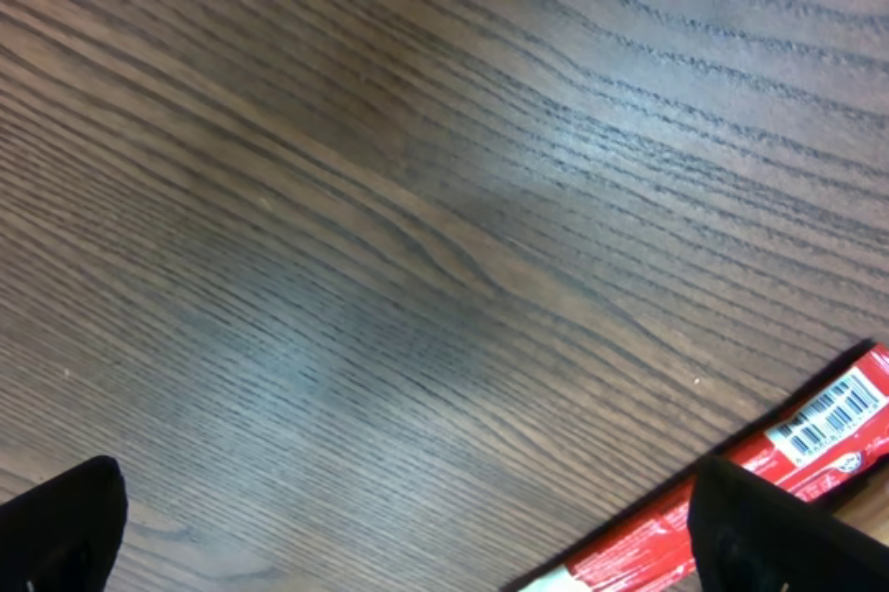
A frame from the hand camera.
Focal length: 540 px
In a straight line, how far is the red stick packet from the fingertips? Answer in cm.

16.2

